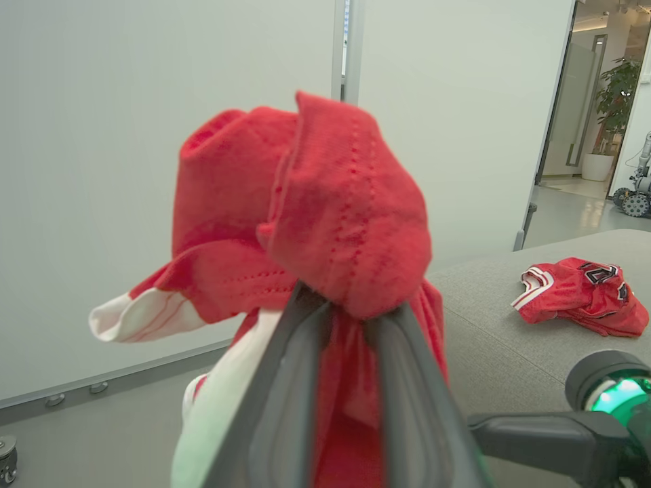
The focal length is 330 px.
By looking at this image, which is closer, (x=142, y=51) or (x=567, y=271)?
(x=567, y=271)

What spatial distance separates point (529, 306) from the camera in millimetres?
501

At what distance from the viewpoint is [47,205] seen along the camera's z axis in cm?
60.6

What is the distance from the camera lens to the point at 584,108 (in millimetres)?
3931

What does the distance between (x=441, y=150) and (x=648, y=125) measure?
3.65 m

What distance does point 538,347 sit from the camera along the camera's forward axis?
19.24 inches

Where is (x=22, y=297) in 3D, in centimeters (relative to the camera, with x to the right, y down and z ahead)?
(-57.6, 10.3, 63.2)

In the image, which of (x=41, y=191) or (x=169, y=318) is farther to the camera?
(x=41, y=191)

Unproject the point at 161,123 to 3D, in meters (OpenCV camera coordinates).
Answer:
(-0.325, -0.240, 0.657)

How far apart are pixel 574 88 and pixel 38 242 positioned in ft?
16.73

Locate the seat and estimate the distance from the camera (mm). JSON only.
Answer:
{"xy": [506, 339], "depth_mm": 517}

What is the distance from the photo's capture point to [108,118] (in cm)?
60.9

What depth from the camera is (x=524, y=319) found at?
1.650 feet

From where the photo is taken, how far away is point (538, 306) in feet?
1.61

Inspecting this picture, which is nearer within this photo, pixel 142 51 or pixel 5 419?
pixel 142 51

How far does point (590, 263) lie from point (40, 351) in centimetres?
102.6

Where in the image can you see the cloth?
(324, 203)

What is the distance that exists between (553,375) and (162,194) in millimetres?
762

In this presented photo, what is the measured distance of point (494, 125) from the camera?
1168mm
